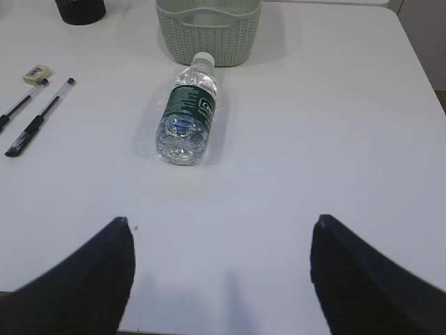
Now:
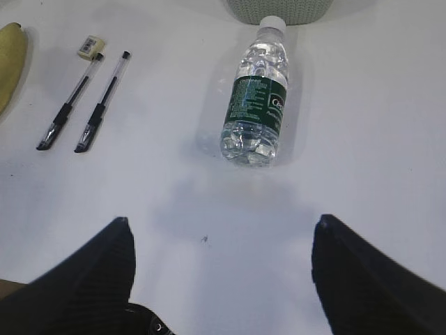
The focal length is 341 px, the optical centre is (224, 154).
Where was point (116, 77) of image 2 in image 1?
[58, 96]
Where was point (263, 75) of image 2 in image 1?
[195, 85]
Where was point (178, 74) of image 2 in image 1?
[120, 96]
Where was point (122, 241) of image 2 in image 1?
on the gripper
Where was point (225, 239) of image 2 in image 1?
[156, 226]
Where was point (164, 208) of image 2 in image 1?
[95, 202]
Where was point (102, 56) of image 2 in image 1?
[47, 82]
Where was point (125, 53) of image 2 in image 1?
[70, 79]
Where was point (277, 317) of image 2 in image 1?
[206, 294]
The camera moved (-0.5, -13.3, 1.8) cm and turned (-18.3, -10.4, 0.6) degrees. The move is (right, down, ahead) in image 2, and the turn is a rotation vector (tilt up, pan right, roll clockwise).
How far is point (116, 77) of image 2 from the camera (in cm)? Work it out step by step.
Same point in image 1: (58, 96)
Lens distortion: small
Corrected for the turn = (58, 96) rotated by (18.3, 10.4, -0.6) degrees = (115, -16)
Parallax in y = -16 - 77 = -93 px
Pixels from centre = -16 - 154 = -170 px
Depth = (focal length × move down - pixels from centre × move ahead) / parallax = (341 × (-13.3) - (-170) × 1.8) / (-93) = (-4535.3 - (-306)) / (-93) = -4229.3 / (-93) = 45.5 cm
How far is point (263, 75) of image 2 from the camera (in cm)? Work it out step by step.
Same point in image 1: (195, 85)
Lens distortion: small
Corrected for the turn = (195, 85) rotated by (18.3, 10.4, -0.6) degrees = (256, -41)
Parallax in y = -41 - 75 = -116 px
Pixels from centre = -41 - 154 = -195 px
Depth = (focal length × move down - pixels from centre × move ahead) / parallax = (341 × (-13.3) - (-195) × 1.8) / (-116) = (-4535.3 - (-351)) / (-116) = -4184.3 / (-116) = 36.1 cm
